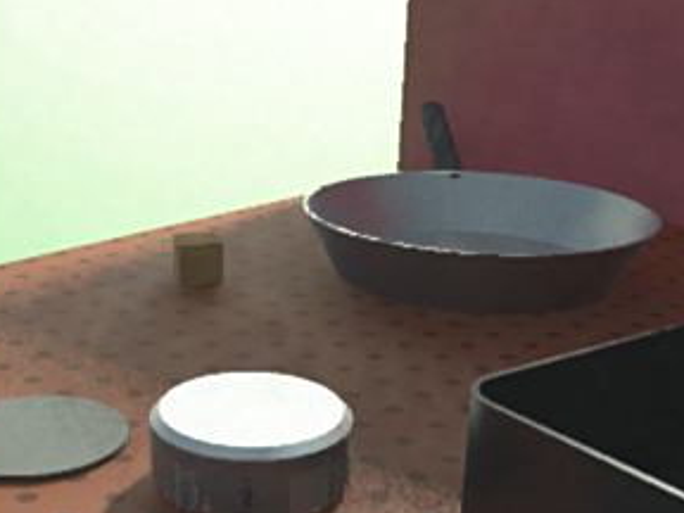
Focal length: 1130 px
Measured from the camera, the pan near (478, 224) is 35.0 inches away.
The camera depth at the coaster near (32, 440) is 19.6 inches.
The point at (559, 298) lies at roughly 27.9 inches from the camera.
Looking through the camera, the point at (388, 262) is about 27.7 inches away.
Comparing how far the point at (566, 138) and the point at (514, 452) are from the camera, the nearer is the point at (514, 452).
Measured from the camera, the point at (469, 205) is 35.2 inches away.
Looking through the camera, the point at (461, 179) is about 35.4 inches away.
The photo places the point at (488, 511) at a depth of 15.6 inches.
